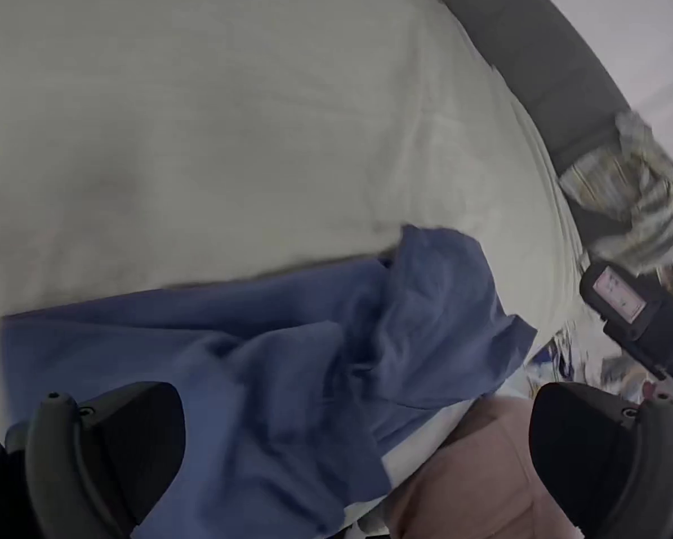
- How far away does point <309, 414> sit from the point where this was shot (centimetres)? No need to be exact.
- ~21 centimetres.
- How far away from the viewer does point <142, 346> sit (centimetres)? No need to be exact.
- ~16 centimetres.
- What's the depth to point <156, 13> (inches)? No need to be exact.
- ~8 inches.
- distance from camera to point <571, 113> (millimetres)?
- ~604 millimetres.
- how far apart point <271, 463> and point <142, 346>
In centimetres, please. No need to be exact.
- ~11 centimetres.
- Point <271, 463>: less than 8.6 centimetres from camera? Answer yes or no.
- No.
